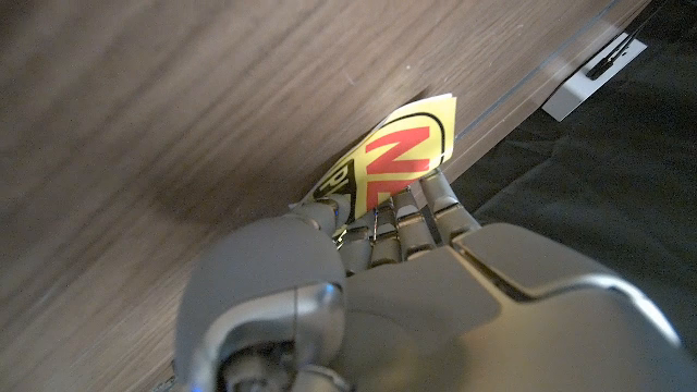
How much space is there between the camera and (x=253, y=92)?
6.9 cm
